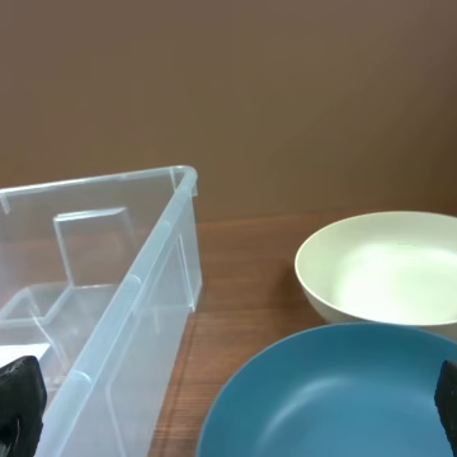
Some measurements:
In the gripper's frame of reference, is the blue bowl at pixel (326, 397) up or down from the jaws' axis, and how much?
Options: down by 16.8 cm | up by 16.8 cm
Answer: down by 16.8 cm
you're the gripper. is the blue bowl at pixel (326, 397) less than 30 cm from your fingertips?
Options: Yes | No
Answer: Yes
